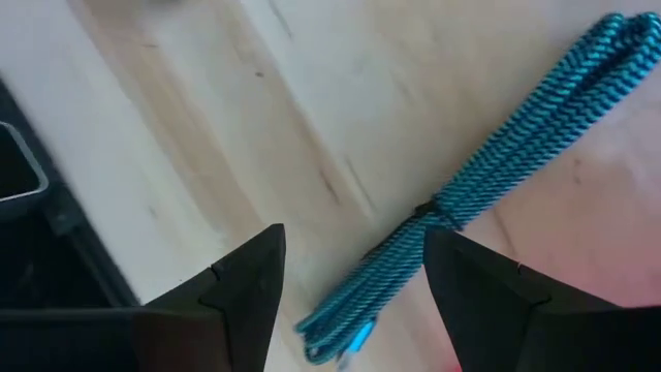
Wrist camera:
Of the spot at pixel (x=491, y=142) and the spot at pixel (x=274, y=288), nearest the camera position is the spot at pixel (x=274, y=288).
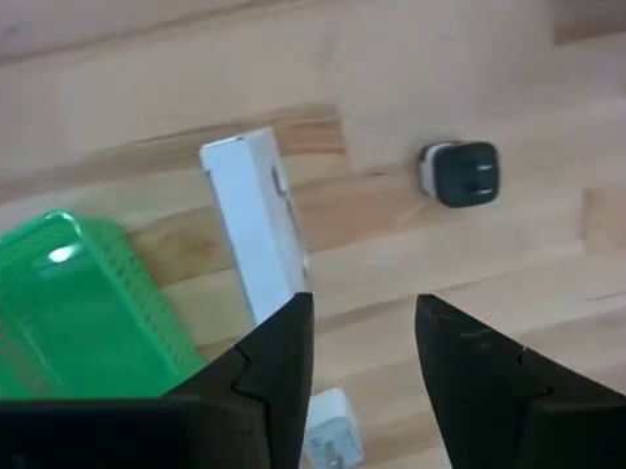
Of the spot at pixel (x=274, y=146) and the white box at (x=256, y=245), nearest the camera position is the white box at (x=256, y=245).
